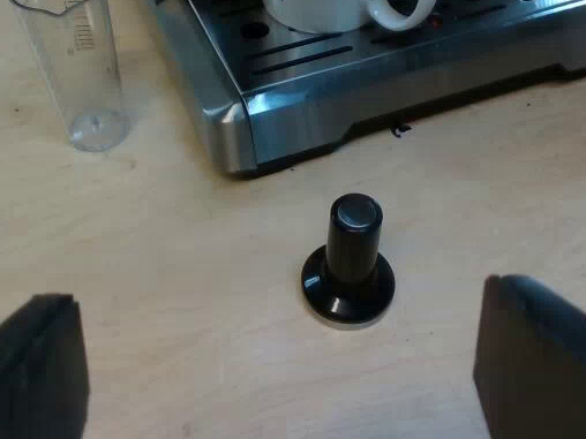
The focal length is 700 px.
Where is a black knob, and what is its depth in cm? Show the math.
Position in the image: (347, 277)
Edge pixels: (308, 259), (385, 259)
Size in the image = 385 - 308 = 77 px
Real size ≈ 4.2 cm
Depth = focal length · real size / size in the image = 700 · 4.2 / 77 = 38.2 cm
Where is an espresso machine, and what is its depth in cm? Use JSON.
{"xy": [276, 93], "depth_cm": 40.4}
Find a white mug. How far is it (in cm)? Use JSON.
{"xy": [343, 6], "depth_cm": 42.0}
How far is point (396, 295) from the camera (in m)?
0.377
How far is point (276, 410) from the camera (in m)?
0.336
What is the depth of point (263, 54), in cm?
42.6
